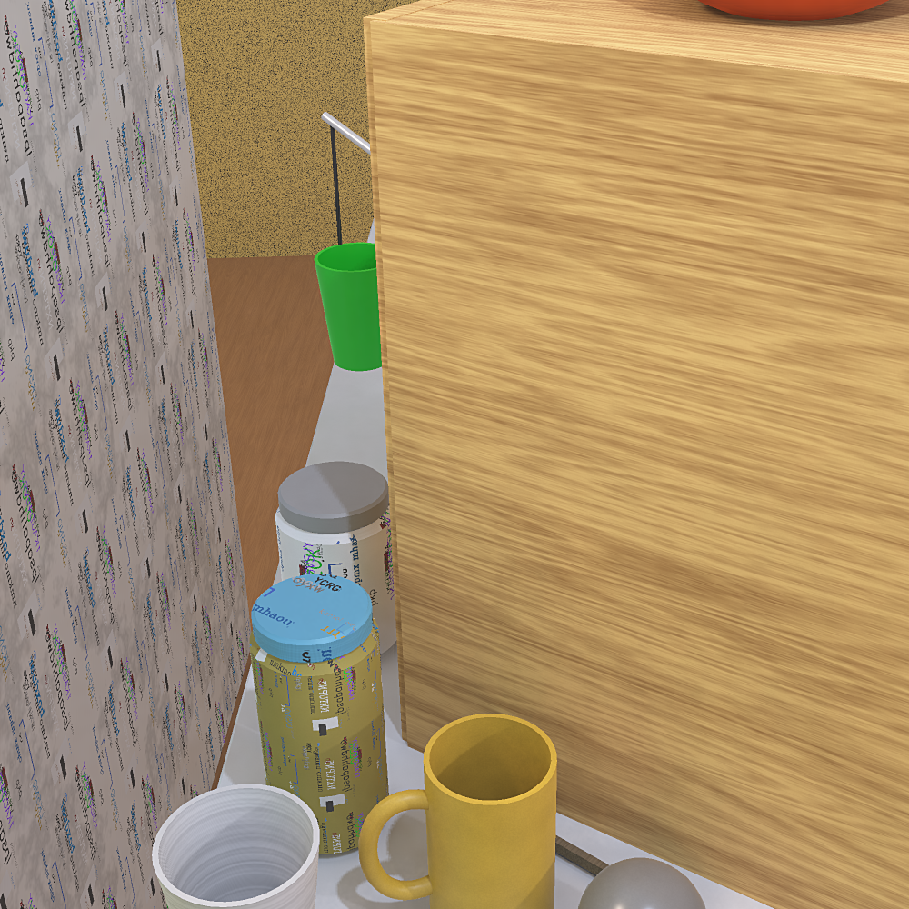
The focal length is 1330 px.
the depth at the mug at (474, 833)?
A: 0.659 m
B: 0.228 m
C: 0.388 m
A
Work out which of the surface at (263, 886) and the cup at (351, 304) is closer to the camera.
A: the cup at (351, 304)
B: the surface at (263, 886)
B
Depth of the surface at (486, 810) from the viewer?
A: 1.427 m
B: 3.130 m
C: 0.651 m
C
